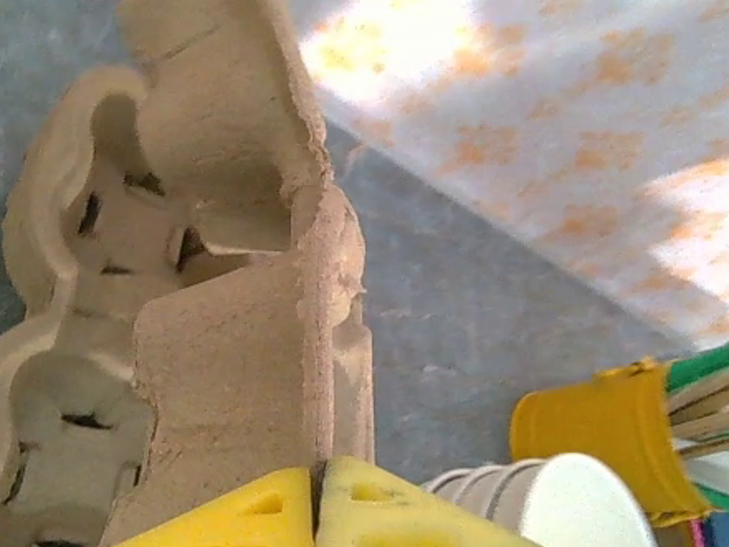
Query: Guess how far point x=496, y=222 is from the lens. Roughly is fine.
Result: About 0.57m from the camera.
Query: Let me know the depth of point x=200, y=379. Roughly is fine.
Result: Depth: 0.12m.
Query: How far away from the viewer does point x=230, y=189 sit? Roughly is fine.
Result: Roughly 0.16m from the viewpoint.
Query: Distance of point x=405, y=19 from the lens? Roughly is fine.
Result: Roughly 0.42m.
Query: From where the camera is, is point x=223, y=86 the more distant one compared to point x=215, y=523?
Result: Yes
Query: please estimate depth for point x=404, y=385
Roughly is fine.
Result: Somewhere near 0.43m.
